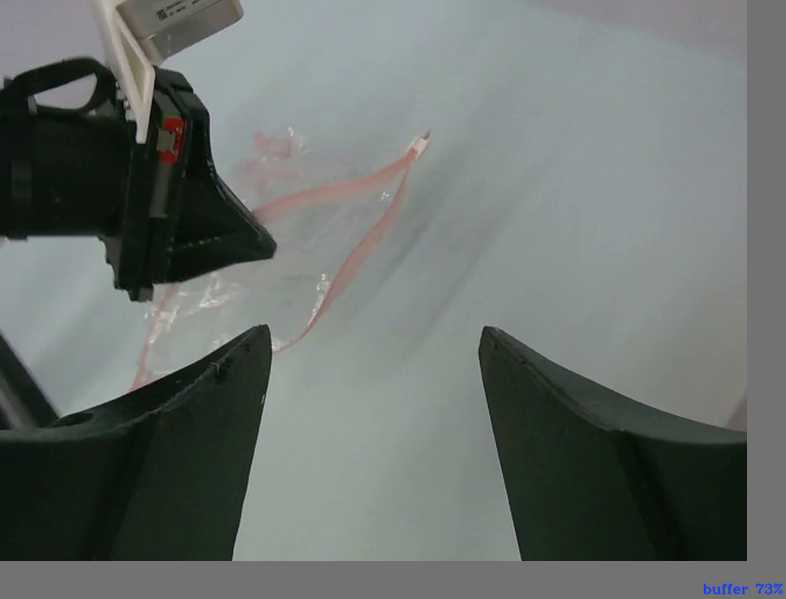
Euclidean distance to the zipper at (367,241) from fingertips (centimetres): 34
